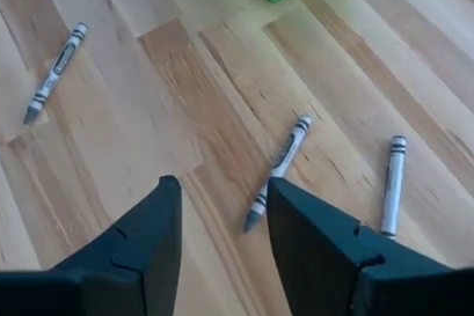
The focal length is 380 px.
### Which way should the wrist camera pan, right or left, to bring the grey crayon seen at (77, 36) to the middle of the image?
left

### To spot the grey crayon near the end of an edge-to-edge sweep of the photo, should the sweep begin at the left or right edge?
right

